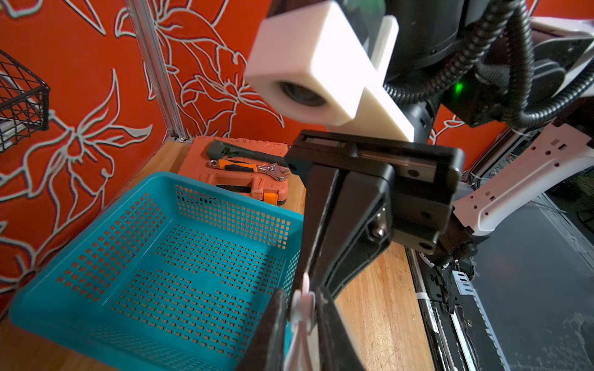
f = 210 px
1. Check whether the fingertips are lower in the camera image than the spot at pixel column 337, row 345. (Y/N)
N.
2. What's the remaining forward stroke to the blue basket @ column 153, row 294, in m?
~0.185 meters.
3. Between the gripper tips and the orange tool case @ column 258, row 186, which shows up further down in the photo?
The gripper tips.
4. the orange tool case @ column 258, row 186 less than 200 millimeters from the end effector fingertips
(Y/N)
N.
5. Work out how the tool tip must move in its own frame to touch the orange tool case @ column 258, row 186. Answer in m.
Left by 0.101 meters; down by 0.156 meters; forward by 0.385 meters.
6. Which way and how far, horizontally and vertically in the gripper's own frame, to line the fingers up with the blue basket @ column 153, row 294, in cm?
Left by 26.5 centimeters; down by 25.5 centimeters.
